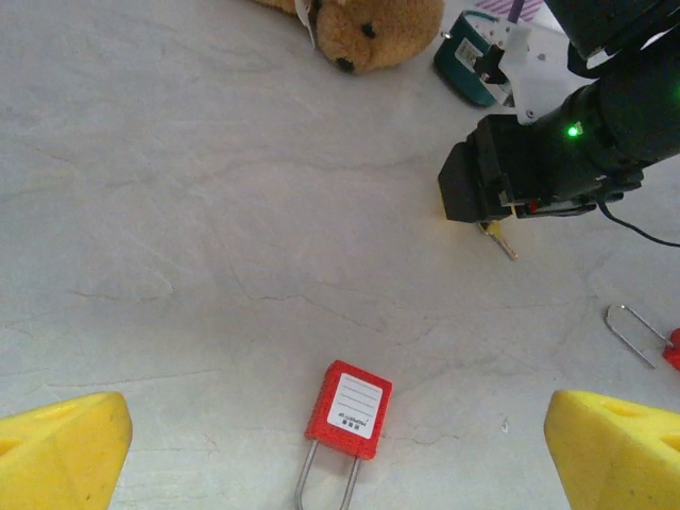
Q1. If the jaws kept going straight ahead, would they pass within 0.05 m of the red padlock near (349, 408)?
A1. no

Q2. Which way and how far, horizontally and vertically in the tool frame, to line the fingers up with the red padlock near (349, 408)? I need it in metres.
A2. It's 0.008 m right and 0.109 m down.

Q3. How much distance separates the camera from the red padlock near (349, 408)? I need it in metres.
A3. Looks like 0.237 m.

